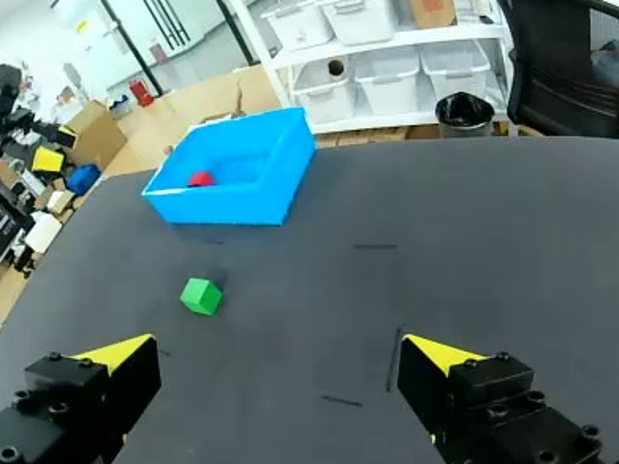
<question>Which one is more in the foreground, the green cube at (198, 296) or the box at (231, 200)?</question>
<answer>The green cube</answer>
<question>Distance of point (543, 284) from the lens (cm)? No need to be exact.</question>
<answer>25 centimeters</answer>
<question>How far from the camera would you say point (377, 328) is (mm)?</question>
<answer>285 millimeters</answer>
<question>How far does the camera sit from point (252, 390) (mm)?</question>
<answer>283 millimeters</answer>
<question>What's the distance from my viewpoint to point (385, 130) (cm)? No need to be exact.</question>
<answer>160 centimeters</answer>
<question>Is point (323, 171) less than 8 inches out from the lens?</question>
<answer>No</answer>
